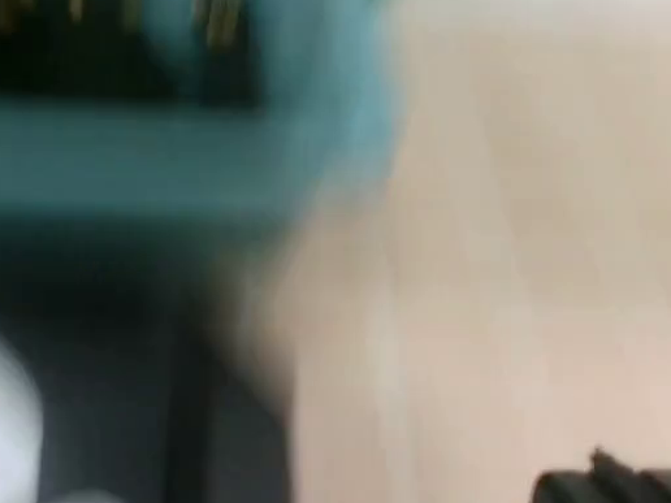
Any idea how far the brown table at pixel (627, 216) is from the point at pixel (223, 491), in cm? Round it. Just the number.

25

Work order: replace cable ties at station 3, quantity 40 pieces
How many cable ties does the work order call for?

It calls for 40 pieces.

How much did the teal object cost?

I can't tell its price from the picture.

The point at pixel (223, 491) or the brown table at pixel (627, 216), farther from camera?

brown table

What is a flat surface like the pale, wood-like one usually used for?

Putting things on

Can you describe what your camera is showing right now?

It's a very blurry view of a pale beige, wood-like surface on the right, with a teal object at the upper left, dark shapes below it and a bit of something black in the bottom right corner.

